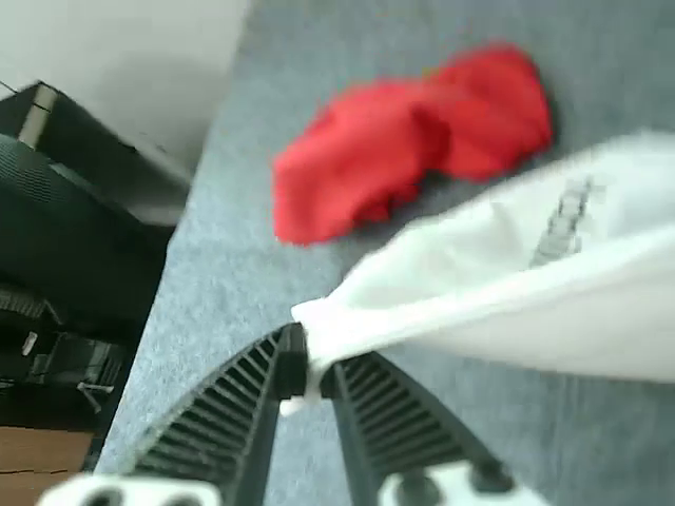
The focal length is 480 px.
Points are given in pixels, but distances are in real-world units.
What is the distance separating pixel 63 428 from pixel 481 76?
4.127 ft

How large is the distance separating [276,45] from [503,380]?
0.412 m

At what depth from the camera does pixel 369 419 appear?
0.314 feet

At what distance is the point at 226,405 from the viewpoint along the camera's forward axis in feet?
0.322

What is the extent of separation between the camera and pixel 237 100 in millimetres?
525

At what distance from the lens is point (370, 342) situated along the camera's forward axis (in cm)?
11.8

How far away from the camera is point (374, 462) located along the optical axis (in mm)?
84

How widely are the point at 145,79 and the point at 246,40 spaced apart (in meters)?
0.354

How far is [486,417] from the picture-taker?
0.907ft

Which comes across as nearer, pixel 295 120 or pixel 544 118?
pixel 544 118

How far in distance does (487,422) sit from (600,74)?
22.6cm

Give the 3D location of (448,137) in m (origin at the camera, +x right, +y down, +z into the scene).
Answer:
(0.072, -0.074, 0.302)

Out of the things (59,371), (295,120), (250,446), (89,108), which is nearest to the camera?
(250,446)

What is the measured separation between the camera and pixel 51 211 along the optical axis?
53.4 cm

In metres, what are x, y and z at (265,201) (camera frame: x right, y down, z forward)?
(-0.066, -0.049, 0.445)

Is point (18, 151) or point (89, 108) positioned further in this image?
point (89, 108)

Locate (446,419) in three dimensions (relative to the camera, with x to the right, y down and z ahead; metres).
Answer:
(0.021, 0.032, 0.092)

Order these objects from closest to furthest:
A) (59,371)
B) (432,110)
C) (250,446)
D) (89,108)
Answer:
(250,446) → (432,110) → (89,108) → (59,371)

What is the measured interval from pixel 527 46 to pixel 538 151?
0.282 feet

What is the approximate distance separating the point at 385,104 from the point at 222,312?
0.785 feet

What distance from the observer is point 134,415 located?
1.462ft

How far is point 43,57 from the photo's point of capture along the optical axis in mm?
821

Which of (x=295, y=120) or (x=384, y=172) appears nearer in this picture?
(x=384, y=172)
